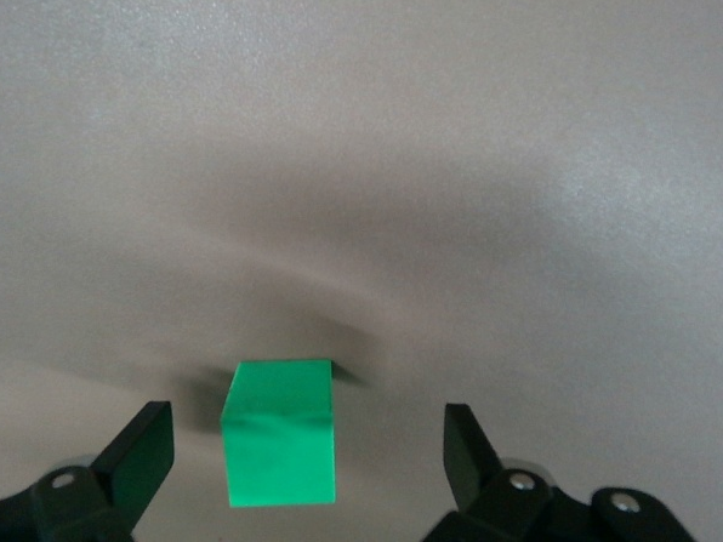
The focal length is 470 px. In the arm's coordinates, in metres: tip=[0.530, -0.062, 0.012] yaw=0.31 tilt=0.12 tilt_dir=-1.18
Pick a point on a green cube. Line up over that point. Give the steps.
Green cube: pixel (280, 431)
Where the gripper would land: (309, 433)
Offset right in the image ≈ -0.006 m
Offset up in the image ≈ 0.019 m
Image right, in the arm's axes = (cos(yaw), sin(yaw)) = (cos(0.31), sin(0.31)) = (0.952, 0.305)
Image up, in the arm's axes = (-sin(yaw), cos(yaw)) = (-0.305, 0.952)
Move = offset right × image right + offset up × image up = -0.006 × (0.952, 0.305) + 0.019 × (-0.305, 0.952) = (-0.012, 0.016) m
Target = tip + move = (0.530, -0.062) + (-0.012, 0.016) = (0.518, -0.046) m
Distance to move = √((-0.012)² + 0.016²) = 0.02000 m
Lined up to begin with (within 0.02 m)? 0.02000 ≥ 0.02, so no
